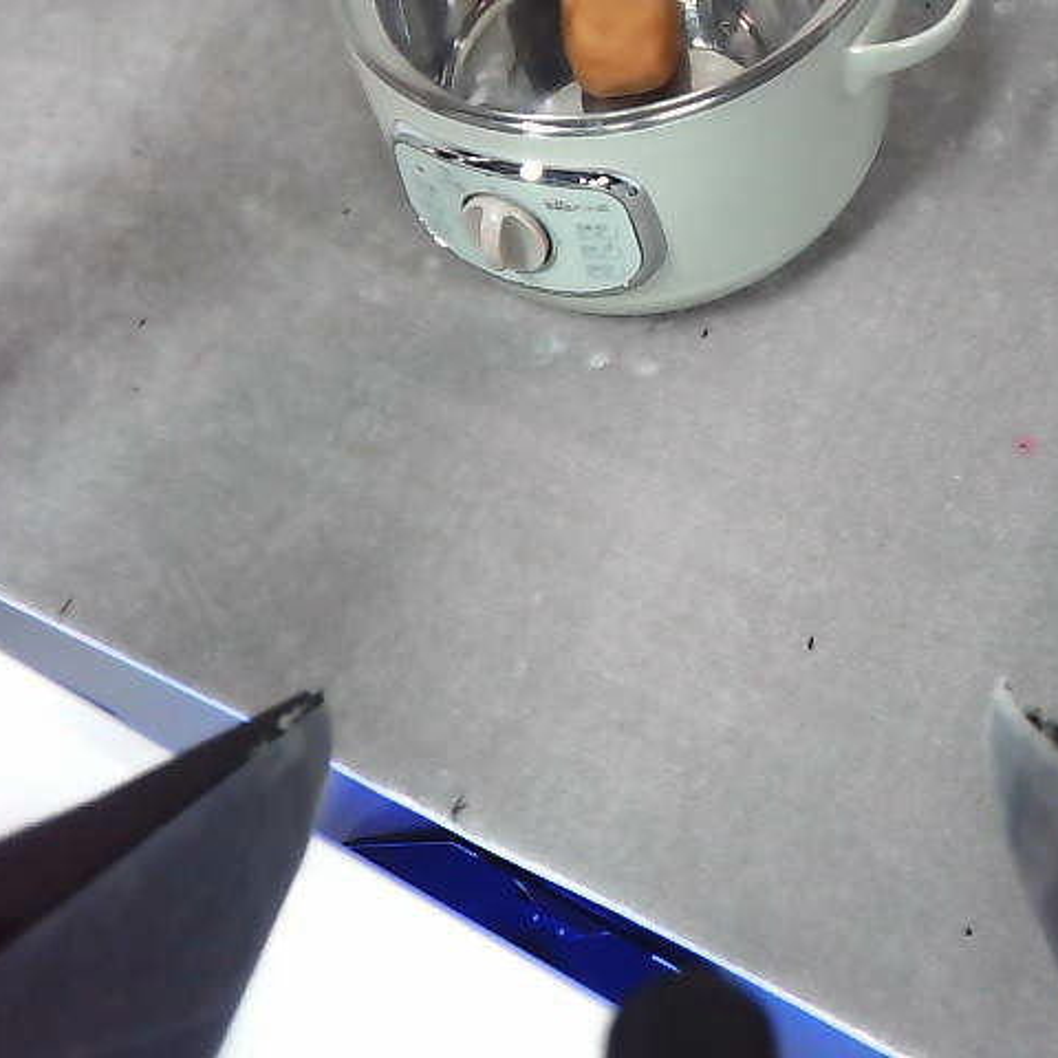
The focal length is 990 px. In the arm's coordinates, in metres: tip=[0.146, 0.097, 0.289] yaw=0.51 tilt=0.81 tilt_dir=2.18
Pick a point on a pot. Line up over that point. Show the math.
Pot: pixel (655, 203)
Spot straight below the gripper: (740, 897)
Gap right in the picture: about -0.028 m
Gap up in the picture: about 0.252 m
Picture right, in the arm's axes = (cos(yaw), sin(yaw)) = (cos(0.51), sin(0.51)) = (0.873, 0.488)
Picture up, in the arm's axes = (-sin(yaw), cos(yaw)) = (-0.488, 0.873)
Move = gap right * picture right + gap up * picture up = -0.028 * (0.873, 0.488) + 0.252 * (-0.488, 0.873) = (-0.147, 0.206) m
Target = tip + move = (0.146, 0.097) + (-0.147, 0.206) = (-0.001, 0.303) m
Length of the move = sqrt((-0.147)^2 + 0.206^2) = 0.253 m
Lined up to begin with (within 0.02 m)? 0.253 >= 0.02, so no
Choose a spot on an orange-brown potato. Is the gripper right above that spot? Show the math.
Orange-brown potato: pixel (622, 42)
Spot straight below the gripper: (740, 897)
Gap right in the picture: about -0.044 m
Gap up in the picture: about 0.345 m
Picture right, in the arm's axes = (cos(yaw), sin(yaw)) = (cos(0.51), sin(0.51)) = (0.873, 0.488)
Picture up, in the arm's axes = (-sin(yaw), cos(yaw)) = (-0.488, 0.873)
Move = gap right * picture right + gap up * picture up = -0.044 * (0.873, 0.488) + 0.345 * (-0.488, 0.873) = (-0.207, 0.280) m
Target = tip + move = (0.146, 0.097) + (-0.207, 0.280) = (-0.061, 0.377) m
Length of the move = sqrt((-0.207)^2 + 0.280^2) = 0.348 m
Lined up (within 0.02 m)? 0.348 >= 0.02, so no
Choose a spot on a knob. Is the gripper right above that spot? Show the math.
Knob: pixel (514, 243)
Spot straight below the gripper: (740, 897)
Gap right in the picture: about -0.088 m
Gap up in the picture: about 0.248 m
Picture right, in the arm's axes = (cos(yaw), sin(yaw)) = (cos(0.51), sin(0.51)) = (0.873, 0.488)
Picture up, in the arm's axes = (-sin(yaw), cos(yaw)) = (-0.488, 0.873)
Move = gap right * picture right + gap up * picture up = -0.088 * (0.873, 0.488) + 0.248 * (-0.488, 0.873) = (-0.198, 0.174) m
Target = tip + move = (0.146, 0.097) + (-0.198, 0.174) = (-0.052, 0.271) m
Length of the move = sqrt((-0.198)^2 + 0.174^2) = 0.264 m
Lined up (within 0.02 m)? 0.264 >= 0.02, so no
